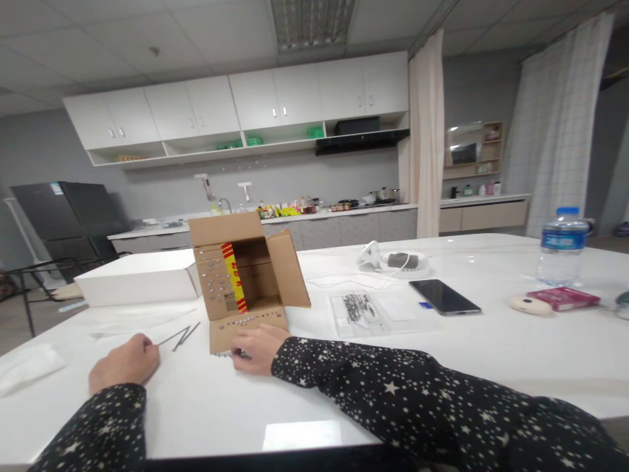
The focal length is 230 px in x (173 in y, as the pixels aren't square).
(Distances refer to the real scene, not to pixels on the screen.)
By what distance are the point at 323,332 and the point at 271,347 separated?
0.128 meters

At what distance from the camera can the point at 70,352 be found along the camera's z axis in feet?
1.446

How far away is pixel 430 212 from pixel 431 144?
77.6 centimetres

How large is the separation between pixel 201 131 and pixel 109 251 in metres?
2.169

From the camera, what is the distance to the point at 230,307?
0.457 meters

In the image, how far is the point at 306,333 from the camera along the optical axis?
0.439 meters

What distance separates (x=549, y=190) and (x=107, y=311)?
360.5 centimetres

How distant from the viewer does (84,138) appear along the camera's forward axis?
2.235 meters

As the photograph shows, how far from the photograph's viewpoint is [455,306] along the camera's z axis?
0.492 metres

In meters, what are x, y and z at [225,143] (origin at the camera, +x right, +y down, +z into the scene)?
(-0.999, -1.367, 2.514)

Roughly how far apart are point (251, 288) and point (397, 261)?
42.0 centimetres

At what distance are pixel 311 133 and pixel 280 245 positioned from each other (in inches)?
93.61

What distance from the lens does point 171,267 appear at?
631 millimetres

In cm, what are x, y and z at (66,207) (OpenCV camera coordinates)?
(-269.0, -41.2, 232.0)

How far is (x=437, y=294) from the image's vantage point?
54.4 centimetres

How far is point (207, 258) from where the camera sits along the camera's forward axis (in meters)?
0.462

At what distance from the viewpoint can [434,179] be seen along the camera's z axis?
2141mm

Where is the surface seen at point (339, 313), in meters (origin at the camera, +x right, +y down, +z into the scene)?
(0.054, 0.227, 0.493)
